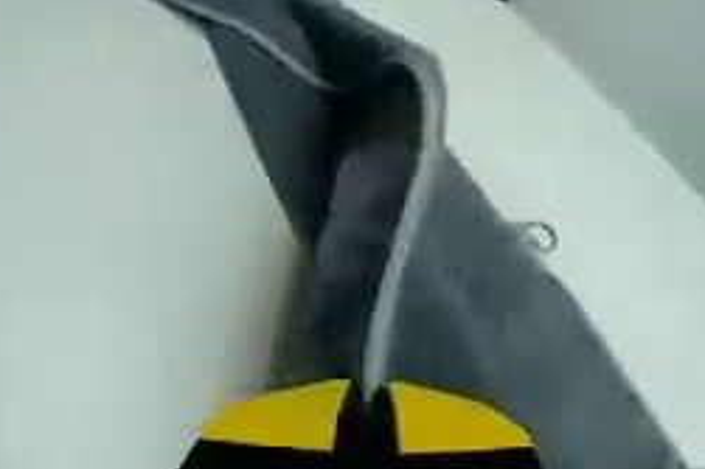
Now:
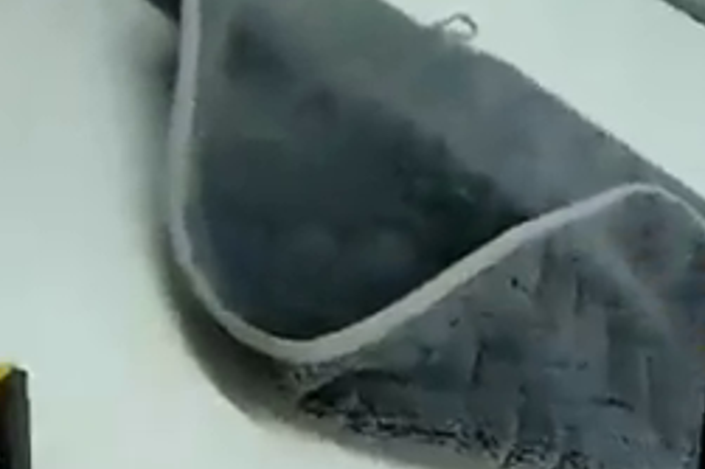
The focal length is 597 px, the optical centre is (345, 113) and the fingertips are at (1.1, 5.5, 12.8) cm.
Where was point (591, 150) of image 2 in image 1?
[619, 413]
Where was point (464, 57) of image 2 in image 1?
[533, 275]
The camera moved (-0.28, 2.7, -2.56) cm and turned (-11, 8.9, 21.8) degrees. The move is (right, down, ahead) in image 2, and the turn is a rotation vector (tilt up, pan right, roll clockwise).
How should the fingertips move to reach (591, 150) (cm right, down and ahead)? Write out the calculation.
Match in image 1: (619, 413)
Lens distortion: too large to triangulate
Depth by eye ≈ 32.6 cm
Right of the camera ≈ 14.3 cm
Down from the camera ≈ 2.2 cm
From the fingertips = (right, down, depth) - fingertips = (14.3, 2.2, 32.6) - (1.1, 5.5, 12.8) = (13.2, -3.3, 19.8) cm
Between the fingers? no
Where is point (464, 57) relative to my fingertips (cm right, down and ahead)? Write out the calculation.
Match in image 1: (533, 275)
Lens distortion: too large to triangulate
Depth by eye ≈ 37.3 cm
Right of the camera ≈ 7.6 cm
Down from the camera ≈ -3.5 cm
From the fingertips = (right, down, depth) - fingertips = (7.6, -3.5, 37.3) - (1.1, 5.5, 12.8) = (6.5, -9.0, 24.5) cm
Between the fingers? no
